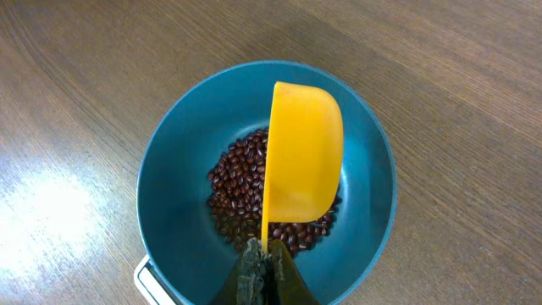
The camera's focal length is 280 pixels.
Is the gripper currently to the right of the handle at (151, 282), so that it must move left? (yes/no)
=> yes
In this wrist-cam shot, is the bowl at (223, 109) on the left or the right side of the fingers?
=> left
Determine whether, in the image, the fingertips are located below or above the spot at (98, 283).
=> above
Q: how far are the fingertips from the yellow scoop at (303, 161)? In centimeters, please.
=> 3 centimeters
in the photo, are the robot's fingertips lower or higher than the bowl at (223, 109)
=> lower
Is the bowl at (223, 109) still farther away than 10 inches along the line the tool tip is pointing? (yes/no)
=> no
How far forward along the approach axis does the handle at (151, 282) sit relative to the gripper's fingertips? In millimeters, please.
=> 111 millimeters
